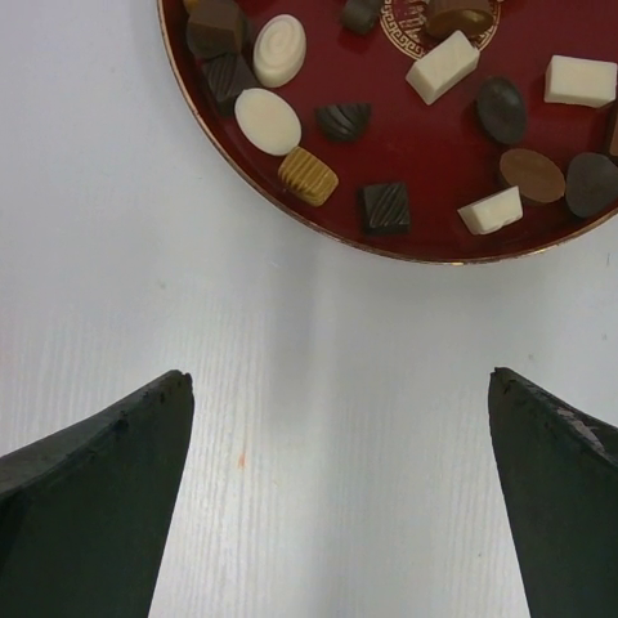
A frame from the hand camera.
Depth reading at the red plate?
30.6 centimeters
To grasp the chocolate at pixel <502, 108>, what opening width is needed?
2.5 centimeters
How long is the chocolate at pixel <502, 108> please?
3.6 centimeters
